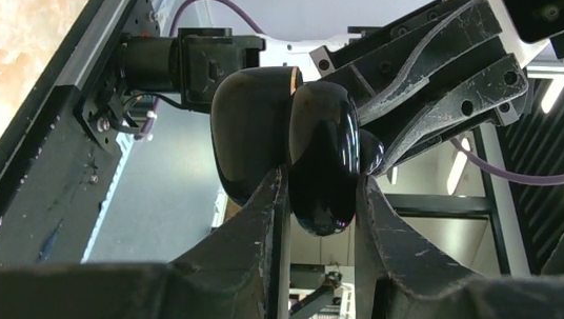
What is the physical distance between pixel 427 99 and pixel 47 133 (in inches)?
12.80

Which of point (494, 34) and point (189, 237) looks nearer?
point (494, 34)

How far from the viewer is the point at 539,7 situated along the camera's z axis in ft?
0.753

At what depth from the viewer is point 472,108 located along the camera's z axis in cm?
21.7

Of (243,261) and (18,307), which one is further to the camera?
(243,261)

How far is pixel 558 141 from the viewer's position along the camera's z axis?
3621 mm

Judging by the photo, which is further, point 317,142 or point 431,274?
point 317,142

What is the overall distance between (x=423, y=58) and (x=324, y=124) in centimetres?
10.1

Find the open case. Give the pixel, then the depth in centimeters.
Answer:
(326,141), 12.8 centimeters

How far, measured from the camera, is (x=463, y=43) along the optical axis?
0.713 ft

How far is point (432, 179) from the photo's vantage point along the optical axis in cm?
476.8

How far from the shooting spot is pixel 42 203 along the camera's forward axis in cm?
39.5

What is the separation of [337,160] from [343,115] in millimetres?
13

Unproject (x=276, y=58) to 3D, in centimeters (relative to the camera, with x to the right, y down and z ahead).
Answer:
(-0.6, -11.1, 49.7)

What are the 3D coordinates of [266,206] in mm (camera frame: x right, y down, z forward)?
(-3, 11, 110)

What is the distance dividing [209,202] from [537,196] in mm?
3870

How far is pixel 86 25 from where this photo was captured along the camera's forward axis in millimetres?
444

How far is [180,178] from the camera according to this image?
0.732 m
